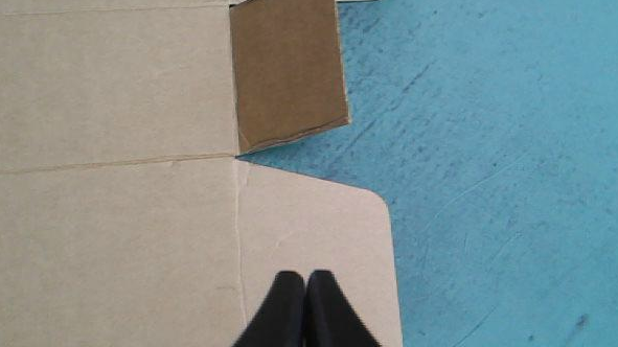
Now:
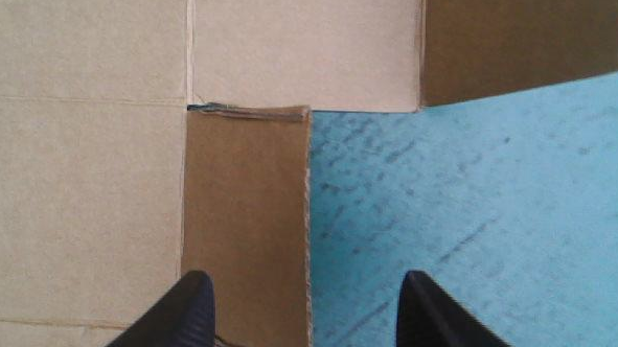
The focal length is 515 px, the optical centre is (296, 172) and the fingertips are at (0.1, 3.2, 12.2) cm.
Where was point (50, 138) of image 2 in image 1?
[133, 35]
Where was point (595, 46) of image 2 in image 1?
out of view
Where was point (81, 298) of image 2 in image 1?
[167, 141]
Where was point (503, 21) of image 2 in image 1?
out of view
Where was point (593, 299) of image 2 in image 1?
[497, 103]
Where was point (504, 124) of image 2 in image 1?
[432, 3]
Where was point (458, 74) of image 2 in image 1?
out of view
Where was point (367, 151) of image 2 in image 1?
[350, 26]
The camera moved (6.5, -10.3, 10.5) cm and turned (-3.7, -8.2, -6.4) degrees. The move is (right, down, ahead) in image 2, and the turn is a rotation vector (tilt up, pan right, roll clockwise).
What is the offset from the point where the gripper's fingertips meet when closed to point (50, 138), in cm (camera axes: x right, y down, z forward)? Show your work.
Match in image 1: (133, 35)
Lens distortion: small
Corrected for the turn = (133, 35) rotated by (3.7, 8.2, 6.4) degrees = (226, -9)
Shift in x = 226 - 50 = 176 px
Pixels from centre = 226 - 296 = -70 px
Depth = (focal length * move right - pixels from centre * move ahead) / shift = (515 * 6.5 - (-70) * 10.5) / 176 = (3347.5 - (-735)) / 176 = 4082.5 / 176 = 23.2 cm
Right of the camera = (x - centre x) * depth / focal length = (50 - 296) * 23.2 / 515 = -11.1 cm
Down from the camera = (y - centre y) * depth / focal length = (138 - 172) * 23.2 / 515 = -1.5 cm
From the fingertips = (right, down, depth) - fingertips = (-11.1, -1.5, 23.2) - (0.1, 3.2, 12.2) = (-11.2, -4.7, 11.0) cm
Between the fingers? no
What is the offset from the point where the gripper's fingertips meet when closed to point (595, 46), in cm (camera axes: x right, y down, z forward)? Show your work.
Match in image 1: out of view, so can't triangulate
Depth ≈ 13.0 cm
Right of the camera ≈ 7.4 cm
Down from the camera ≈ -3.1 cm
From the fingertips = (right, down, depth) - fingertips = (7.4, -3.1, 13.0) - (0.1, 3.2, 12.2) = (7.3, -6.3, 0.8) cm
Between the fingers? no
